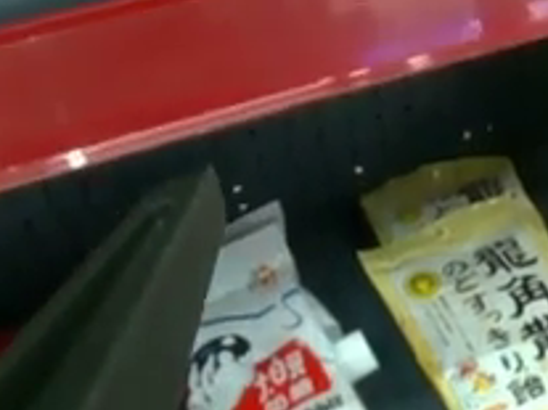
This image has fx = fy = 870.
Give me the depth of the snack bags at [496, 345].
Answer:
588 millimeters
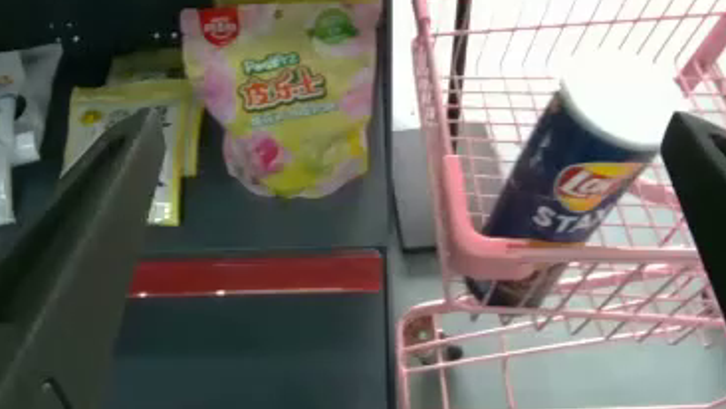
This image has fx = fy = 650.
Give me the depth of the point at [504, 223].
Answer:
406 millimeters
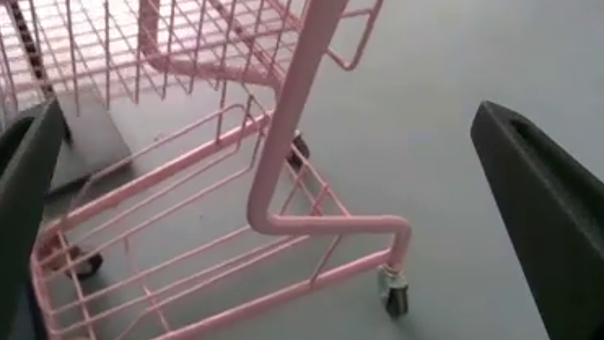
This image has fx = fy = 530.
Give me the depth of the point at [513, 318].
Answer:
1049 millimeters
